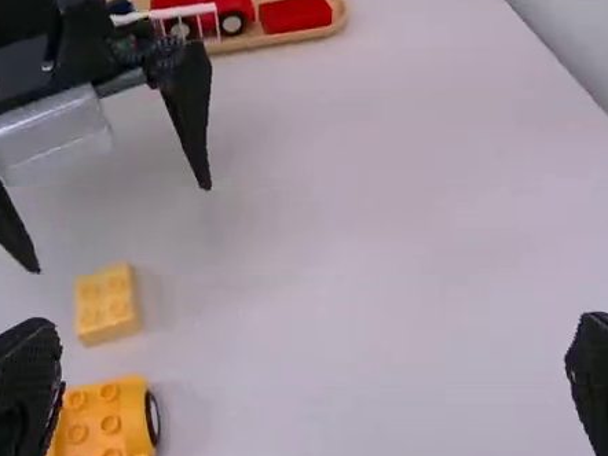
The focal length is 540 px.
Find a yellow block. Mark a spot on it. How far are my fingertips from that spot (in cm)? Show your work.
Where the fingertips would meet: at (319, 346), depth ≈ 9.5 cm
Yellow block: at (107, 311), depth ≈ 31.4 cm
Ahead = object depth - fingertip depth = 31.4 - 9.5 = 21.9 cm
Right of the fingertips ≈ -12.2 cm
Down from the fingertips ≈ 6.0 cm
Distance = sqrt(ahead^2 + right^2 + down^2) = sqrt(21.9^2 + (-12.2)^2 + 6.0^2) = 25.8 cm
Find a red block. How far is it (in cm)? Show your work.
Position in the image: (308, 11)
Edges: (260, 21), (330, 7)
Apparent size = sqrt((330 - 260)^2 + (21 - 7)^2) = 71 px
Actual size ≈ 6.8 cm
Distance from the camera = focal length * actual size / apparent size = 540 * 6.8 / 71 = 51.7 cm
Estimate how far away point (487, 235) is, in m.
0.380
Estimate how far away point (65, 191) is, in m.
0.395
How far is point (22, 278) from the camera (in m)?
0.349
